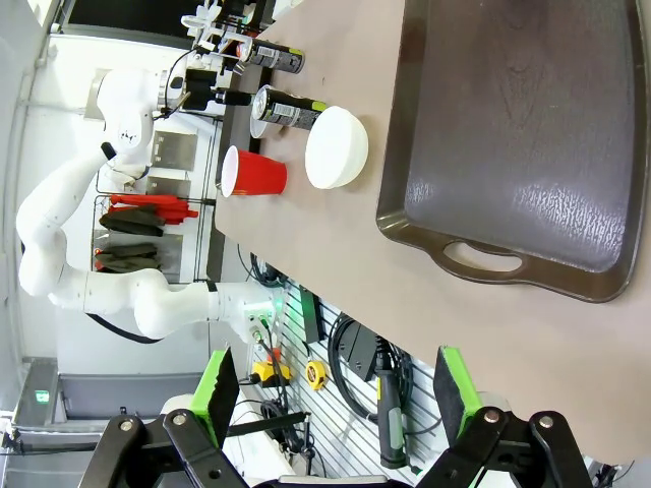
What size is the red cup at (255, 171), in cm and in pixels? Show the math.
Real size ~ 12.7 cm
Opposite edges: (222, 171), (286, 171)
Size in the image = 286 - 222 = 64 px
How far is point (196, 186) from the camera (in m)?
4.046
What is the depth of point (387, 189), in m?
0.417
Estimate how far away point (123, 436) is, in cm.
8.1
